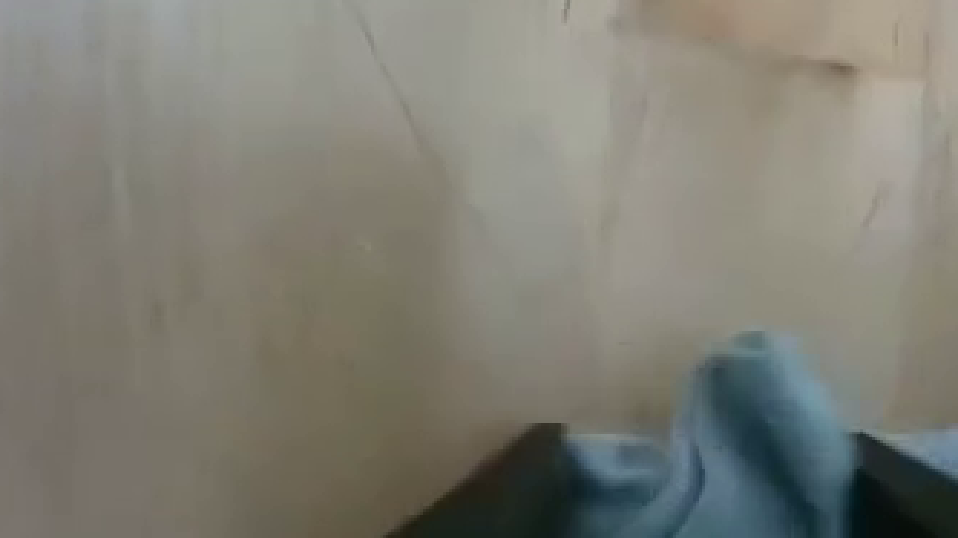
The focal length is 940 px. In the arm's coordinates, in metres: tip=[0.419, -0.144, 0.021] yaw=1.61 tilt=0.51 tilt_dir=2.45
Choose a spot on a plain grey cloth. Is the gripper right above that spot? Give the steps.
Plain grey cloth: pixel (752, 401)
Where the gripper would land: (701, 467)
Gap right in the image ≈ 0.006 m
Gap up in the image ≈ 0.008 m
Image right, in the arm's axes = (cos(yaw), sin(yaw)) = (cos(1.61), sin(1.61)) = (-0.039, 0.999)
Image up, in the arm's axes = (-sin(yaw), cos(yaw)) = (-0.999, -0.039)
Move = gap right × image right + gap up × image up = 0.006 × (-0.039, 0.999) + 0.008 × (-0.999, -0.039) = (-0.008, 0.006) m
New position = tip + move = (0.419, -0.144) + (-0.008, 0.006) = (0.411, -0.138) m
Distance to move = √((-0.008)² + 0.006²) = 0.010 m
Lined up (within 0.02 m)? 0.010 < 0.02, so yes
